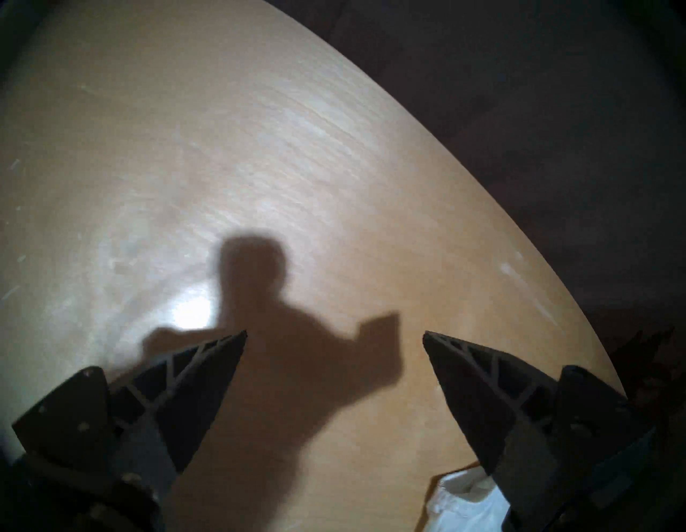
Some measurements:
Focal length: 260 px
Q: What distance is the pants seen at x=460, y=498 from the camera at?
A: Around 14.5 centimetres.
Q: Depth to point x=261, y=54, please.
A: Around 14.6 centimetres.
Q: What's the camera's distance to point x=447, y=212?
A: Around 18.9 centimetres.
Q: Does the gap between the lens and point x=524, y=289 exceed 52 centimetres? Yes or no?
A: No.
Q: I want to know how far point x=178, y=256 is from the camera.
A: Around 12.2 centimetres.
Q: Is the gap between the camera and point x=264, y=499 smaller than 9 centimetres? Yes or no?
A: No.
